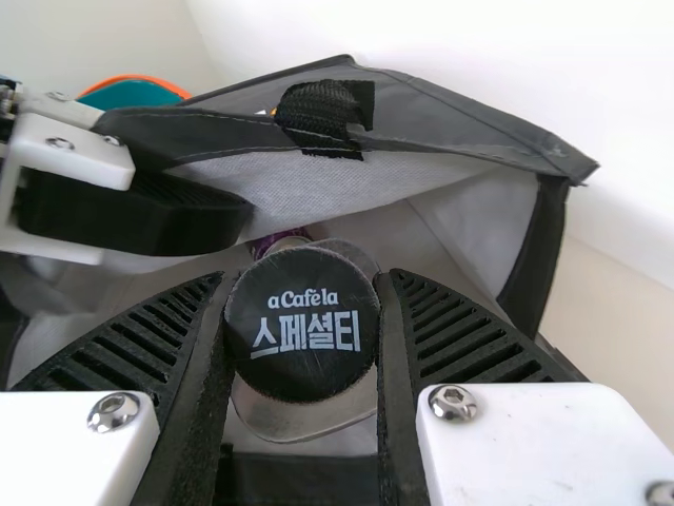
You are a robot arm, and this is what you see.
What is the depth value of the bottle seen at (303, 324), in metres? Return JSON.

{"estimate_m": 0.096}

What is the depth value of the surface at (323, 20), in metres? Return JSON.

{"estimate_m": 0.471}

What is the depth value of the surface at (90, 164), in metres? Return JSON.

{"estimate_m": 0.130}

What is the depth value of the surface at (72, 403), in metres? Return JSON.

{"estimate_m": 0.063}

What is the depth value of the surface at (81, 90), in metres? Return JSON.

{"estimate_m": 0.628}

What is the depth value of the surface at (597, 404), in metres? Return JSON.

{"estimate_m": 0.063}

